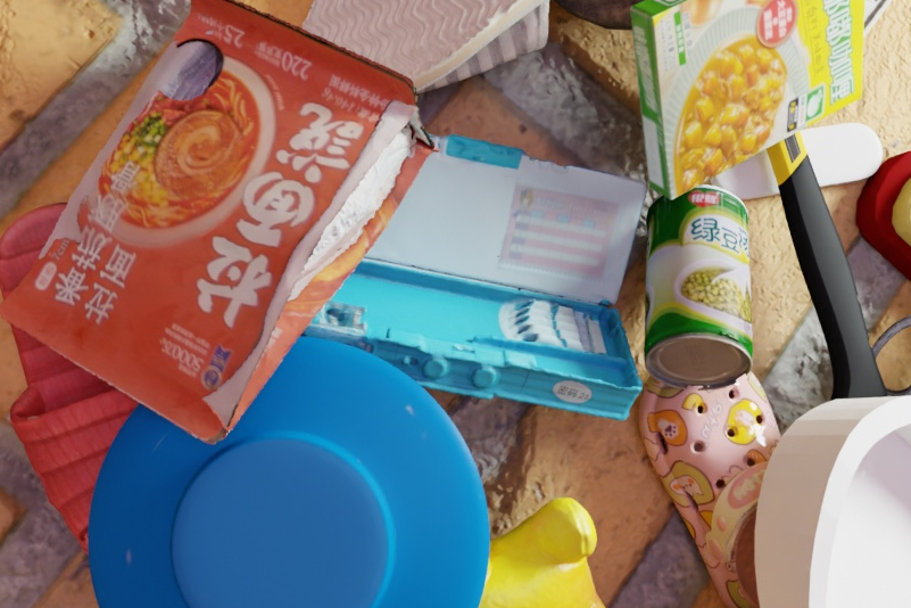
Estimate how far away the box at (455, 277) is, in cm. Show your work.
Opposite edges: (316, 315), (641, 390)
Actual size ≈ 21.2 cm
Size in the image = √((641 − 316)² + (390 − 315)²) = 334 px
Focal length ≈ 1040 px
Depth = focal length × actual size ÷ size in the image = 1040 × 21.2 ÷ 334 = 66.0 cm
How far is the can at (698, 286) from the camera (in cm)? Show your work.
Opposite edges: (703, 185), (703, 388)
Actual size ≈ 13.2 cm
Size in the image = 388 − 185 = 203 px
Depth = focal length × actual size ÷ size in the image = 1040 × 13.2 ÷ 203 = 67.6 cm
